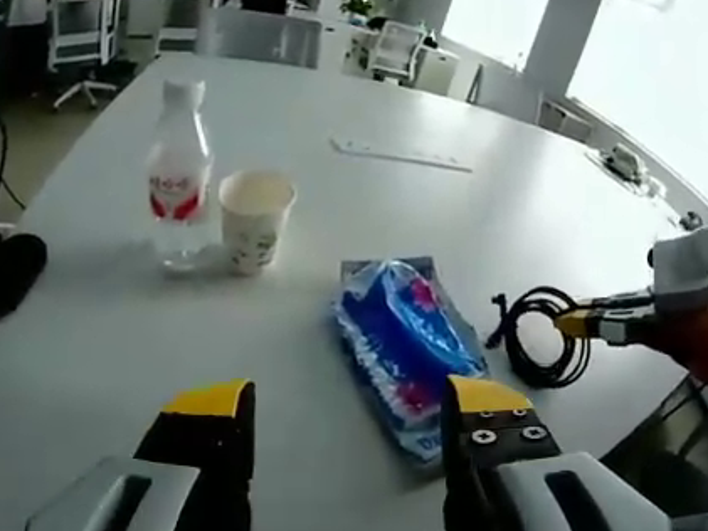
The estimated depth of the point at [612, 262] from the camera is 23 in.
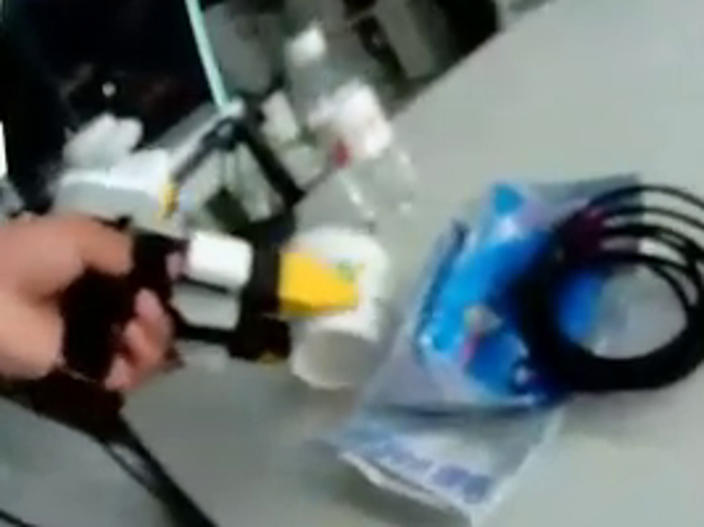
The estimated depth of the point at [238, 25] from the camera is 176 in.
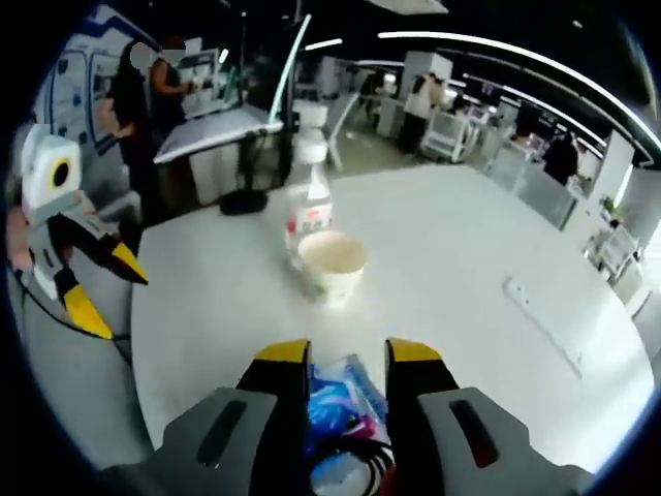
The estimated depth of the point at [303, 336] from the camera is 9 in.
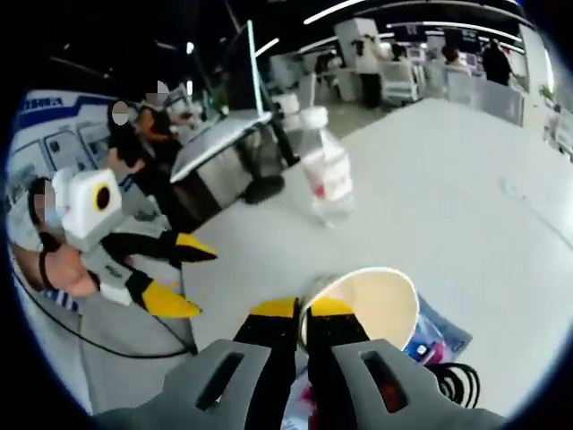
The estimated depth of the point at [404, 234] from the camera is 9 in.
